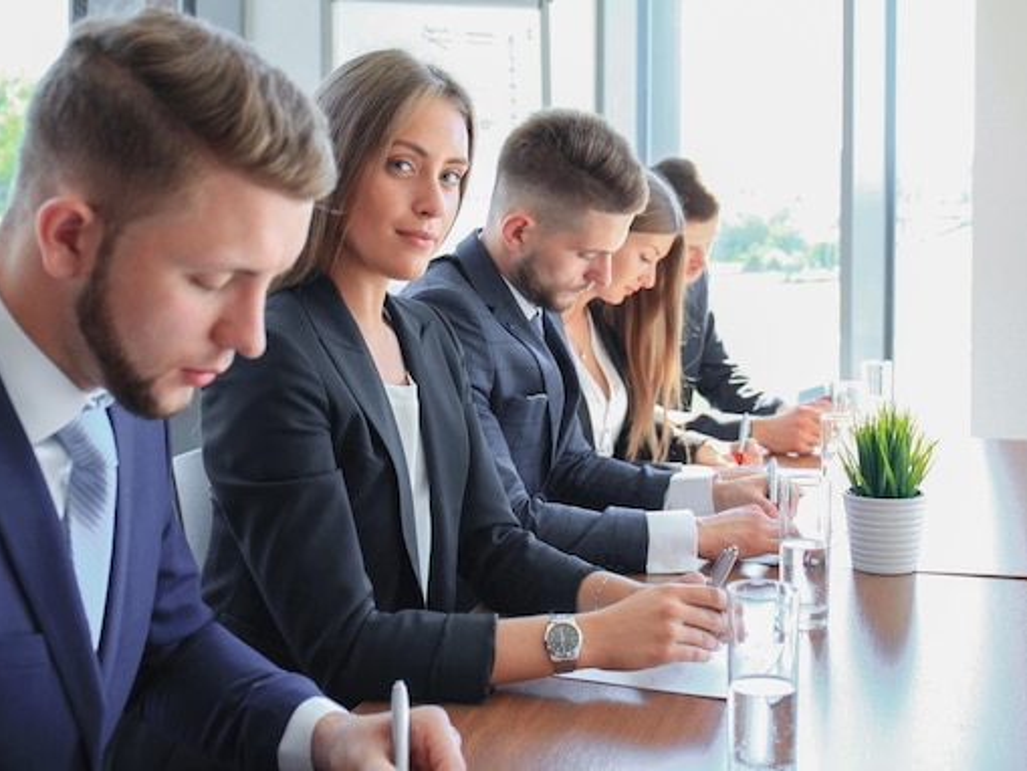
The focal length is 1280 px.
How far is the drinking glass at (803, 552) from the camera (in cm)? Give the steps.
Edges: (804, 473), (806, 630)
Actual span ≈ 20.3 cm
Apparent span = √((806 − 804)² + (630 − 473)²) = 157 px
Distance from the camera = focal length × actual span / apparent span = 1280 × 20.3 / 157 = 165.5 cm
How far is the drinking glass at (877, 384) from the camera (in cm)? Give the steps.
Edges: (877, 359), (878, 409)
Actual span ≈ 10.3 cm
Apparent span = √((878 − 877)² + (409 − 359)²) = 50 px
Distance from the camera = focal length × actual span / apparent span = 1280 × 10.3 / 50 = 263.7 cm
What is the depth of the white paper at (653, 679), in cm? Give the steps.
Edges: (559, 677), (727, 649)
Actual span ≈ 18.3 cm
Apparent span = √((727 − 559)² + (677 − 649)²) = 170 px
Distance from the camera = focal length × actual span / apparent span = 1280 × 18.3 / 170 = 137.8 cm
